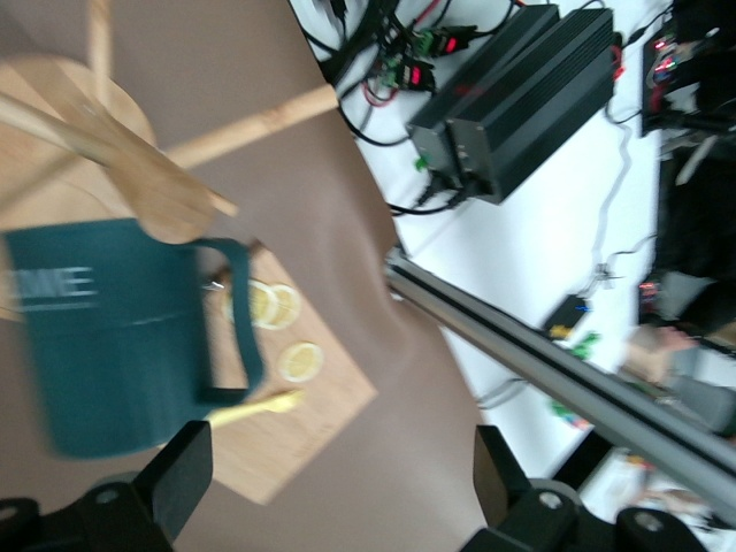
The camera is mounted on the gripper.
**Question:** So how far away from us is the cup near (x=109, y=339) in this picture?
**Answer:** 0.163 meters

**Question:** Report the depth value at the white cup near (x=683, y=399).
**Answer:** not visible

